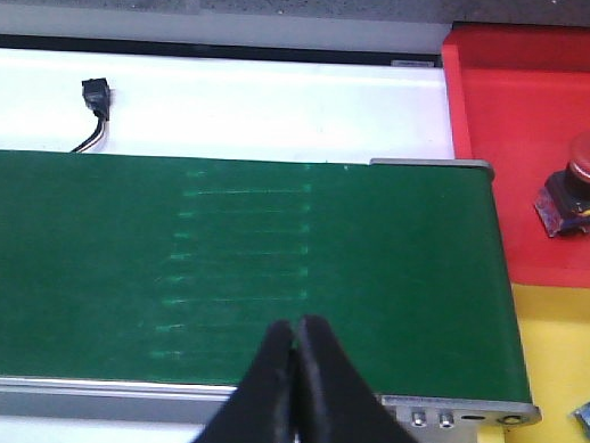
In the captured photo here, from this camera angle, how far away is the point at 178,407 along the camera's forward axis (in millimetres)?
305

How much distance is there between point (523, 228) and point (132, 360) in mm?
285

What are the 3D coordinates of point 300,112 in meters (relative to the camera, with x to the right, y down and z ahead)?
(0.004, -0.095, 0.483)

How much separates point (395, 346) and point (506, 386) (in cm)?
5.6

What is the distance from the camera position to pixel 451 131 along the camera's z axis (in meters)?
0.428

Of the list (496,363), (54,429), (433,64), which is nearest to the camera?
(496,363)

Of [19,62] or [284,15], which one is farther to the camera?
[19,62]

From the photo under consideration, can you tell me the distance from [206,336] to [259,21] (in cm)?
30.4

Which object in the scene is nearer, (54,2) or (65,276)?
(65,276)

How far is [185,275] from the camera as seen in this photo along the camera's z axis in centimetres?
31.8

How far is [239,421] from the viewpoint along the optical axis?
0.076 metres

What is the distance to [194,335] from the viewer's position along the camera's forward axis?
0.298 m

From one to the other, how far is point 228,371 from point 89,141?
25.5cm

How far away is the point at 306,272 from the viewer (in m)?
0.318

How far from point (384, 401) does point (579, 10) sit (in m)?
0.350

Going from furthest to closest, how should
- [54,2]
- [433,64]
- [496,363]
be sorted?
[433,64]
[54,2]
[496,363]

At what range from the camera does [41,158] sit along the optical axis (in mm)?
362

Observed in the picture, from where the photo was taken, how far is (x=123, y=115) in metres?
0.480

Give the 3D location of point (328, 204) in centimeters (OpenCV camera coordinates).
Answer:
(2.1, -1.1, 34.3)

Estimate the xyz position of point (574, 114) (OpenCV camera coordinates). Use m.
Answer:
(0.234, -0.090, 0.472)

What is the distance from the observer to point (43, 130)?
0.471 m

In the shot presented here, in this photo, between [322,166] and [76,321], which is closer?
[76,321]

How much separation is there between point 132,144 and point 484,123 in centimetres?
29.3
